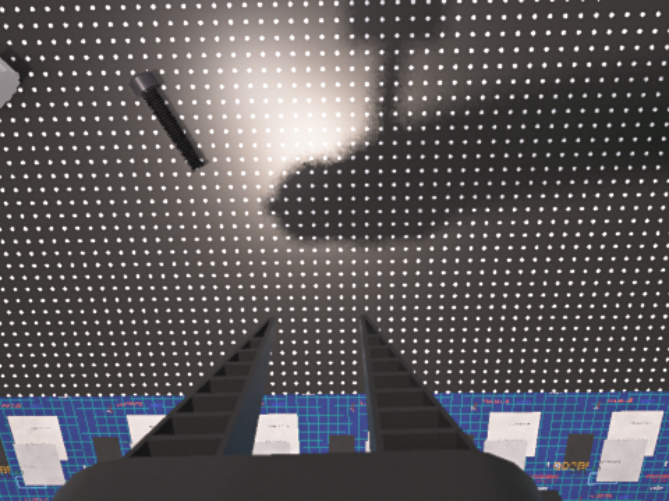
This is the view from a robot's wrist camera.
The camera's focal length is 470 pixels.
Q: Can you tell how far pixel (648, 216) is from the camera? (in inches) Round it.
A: 11
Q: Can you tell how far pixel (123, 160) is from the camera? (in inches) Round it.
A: 11
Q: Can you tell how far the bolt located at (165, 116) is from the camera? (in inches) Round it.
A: 10
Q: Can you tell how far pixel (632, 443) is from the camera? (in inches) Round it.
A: 42
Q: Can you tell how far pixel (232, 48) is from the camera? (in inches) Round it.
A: 10
